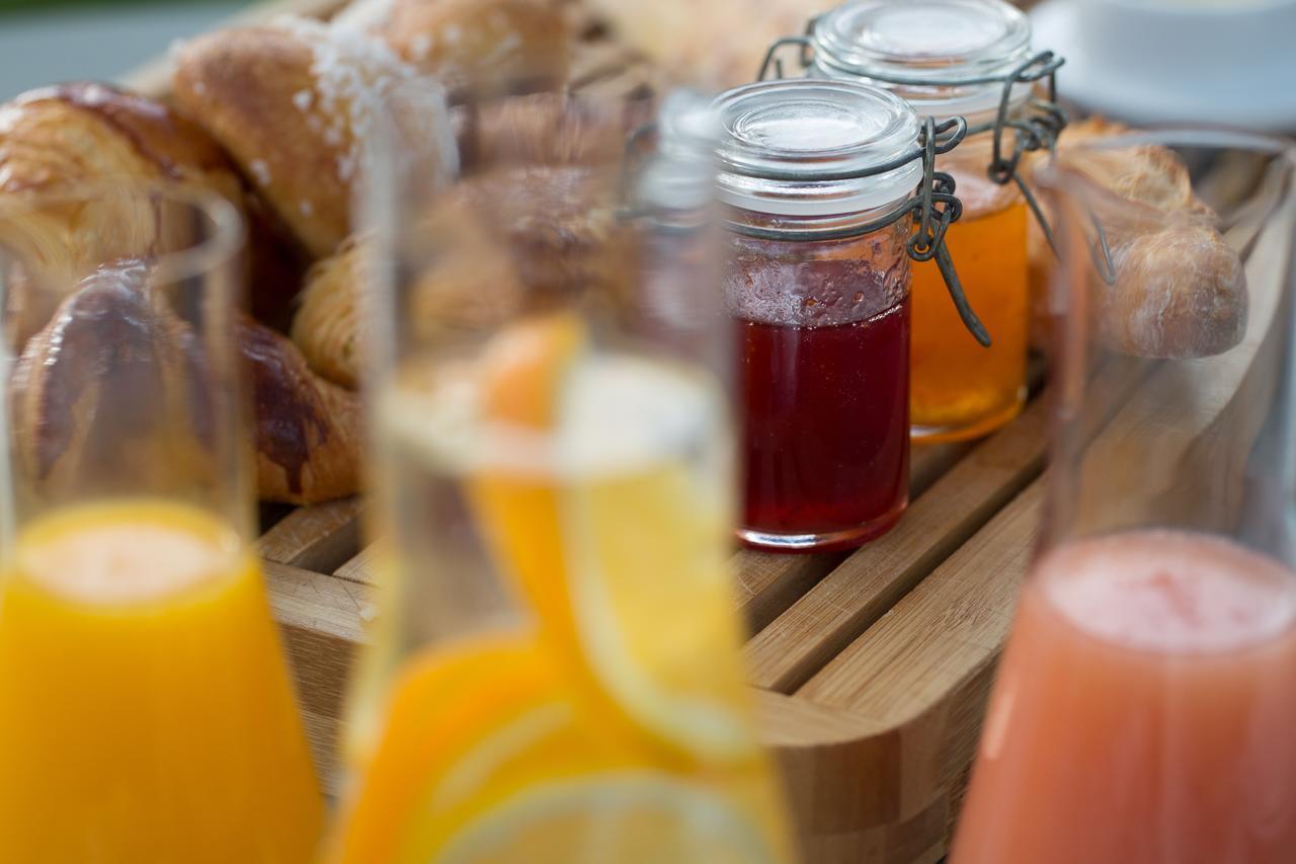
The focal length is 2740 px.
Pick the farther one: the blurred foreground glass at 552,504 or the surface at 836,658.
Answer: The more distant is the surface at 836,658.
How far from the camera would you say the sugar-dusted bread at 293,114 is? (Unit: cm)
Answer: It's roughly 94.3 cm from the lens.
